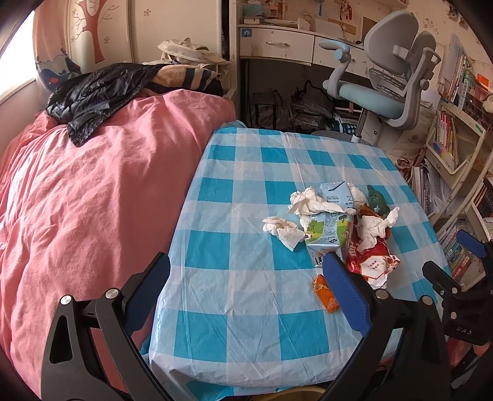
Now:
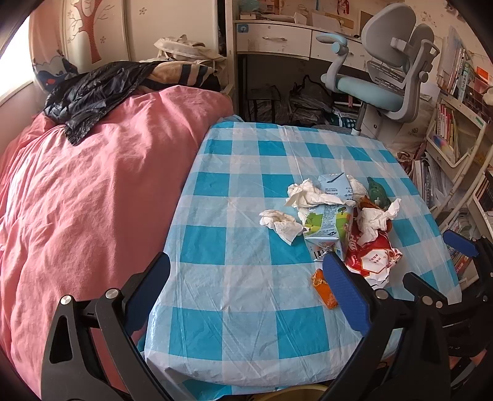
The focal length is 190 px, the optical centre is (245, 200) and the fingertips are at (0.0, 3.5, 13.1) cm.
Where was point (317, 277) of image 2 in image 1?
[317, 283]
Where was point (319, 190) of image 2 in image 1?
[320, 198]
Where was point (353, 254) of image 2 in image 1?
[352, 260]
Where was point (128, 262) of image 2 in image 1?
[133, 265]
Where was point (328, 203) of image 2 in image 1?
[329, 211]
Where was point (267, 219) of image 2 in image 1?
[270, 225]
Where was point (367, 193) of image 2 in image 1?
[366, 201]
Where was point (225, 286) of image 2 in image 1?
[229, 290]
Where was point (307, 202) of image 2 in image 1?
[309, 210]
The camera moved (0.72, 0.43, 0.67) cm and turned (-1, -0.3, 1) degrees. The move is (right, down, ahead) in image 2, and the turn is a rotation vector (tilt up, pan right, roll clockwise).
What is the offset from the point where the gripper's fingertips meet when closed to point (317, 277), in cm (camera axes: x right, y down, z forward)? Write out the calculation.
Match in image 1: (317, 283)
Lens distortion: too large to triangulate
Estimated depth ≈ 18.9 cm
Right of the camera ≈ 8.0 cm
Down from the camera ≈ 8.6 cm
Offset = (right, down, depth) − fingertips = (8.0, 8.6, 18.9) − (0.0, 3.5, 13.1) = (8.0, 5.1, 5.8) cm
Between the fingers? no
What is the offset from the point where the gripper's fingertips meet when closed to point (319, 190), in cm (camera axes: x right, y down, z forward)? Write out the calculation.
Match in image 1: (320, 198)
Lens distortion: small
Corrected for the turn = (320, 198) rotated by (1, 0.3, -1) degrees = (321, 193)
Shift in y = 193 − 190 = 3 px, too small to triangulate
Estimated depth ≈ 24.4 cm
Right of the camera ≈ 10.0 cm
Down from the camera ≈ -1.4 cm
Offset = (right, down, depth) − fingertips = (10.0, -1.4, 24.4) − (0.0, 3.5, 13.1) = (10.0, -4.9, 11.3) cm
Between the fingers? no
